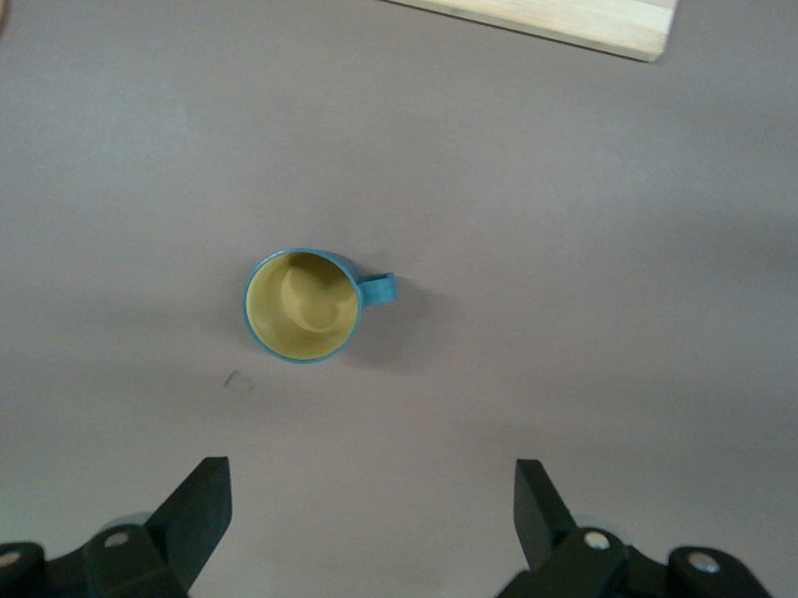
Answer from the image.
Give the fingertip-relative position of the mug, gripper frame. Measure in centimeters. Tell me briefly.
It's 7.7 cm to the left, 4.6 cm up and 27.3 cm forward.
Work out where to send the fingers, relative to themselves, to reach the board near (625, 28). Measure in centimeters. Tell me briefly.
I'd say 19.3 cm to the right, 26.9 cm up and 25.5 cm forward.
